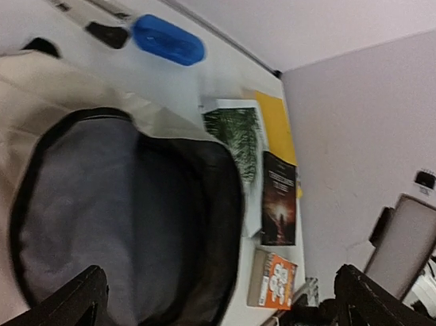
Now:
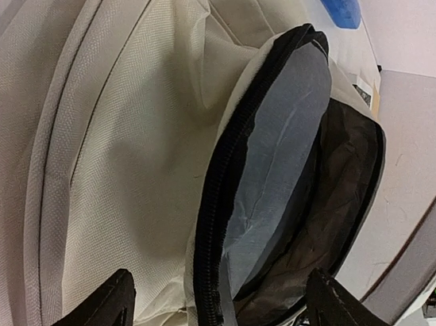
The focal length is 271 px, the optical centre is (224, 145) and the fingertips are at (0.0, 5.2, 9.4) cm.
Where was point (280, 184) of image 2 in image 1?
[91, 231]
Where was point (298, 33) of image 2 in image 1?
[59, 126]
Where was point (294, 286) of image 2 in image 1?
[205, 302]
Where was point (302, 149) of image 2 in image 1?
[110, 198]
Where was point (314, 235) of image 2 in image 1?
[211, 252]
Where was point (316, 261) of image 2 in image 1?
[219, 274]
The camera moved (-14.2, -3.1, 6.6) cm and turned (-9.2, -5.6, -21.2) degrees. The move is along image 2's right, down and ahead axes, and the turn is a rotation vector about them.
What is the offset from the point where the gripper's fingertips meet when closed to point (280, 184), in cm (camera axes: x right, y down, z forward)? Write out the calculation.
Same point in image 1: (91, 231)
Lens distortion: too large to triangulate
Estimated depth ≈ 17.1 cm
Right of the camera ≈ 3.7 cm
Down from the camera ≈ 2.5 cm
From the fingertips = (right, down, depth) − fingertips = (3.7, 2.5, 17.1) − (0.0, 5.2, 9.4) = (3.7, -2.7, 7.7) cm
Would closing now pinch that exact spot? no
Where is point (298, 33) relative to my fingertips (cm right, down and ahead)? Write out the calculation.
Same point in image 1: (59, 126)
Lens distortion: too large to triangulate
Estimated depth ≈ 13.5 cm
Right of the camera ≈ 4.0 cm
Down from the camera ≈ -6.1 cm
From the fingertips = (right, down, depth) − fingertips = (4.0, -6.1, 13.5) − (0.0, 5.2, 9.4) = (4.0, -11.3, 4.1) cm
Would closing now pinch that exact spot? no
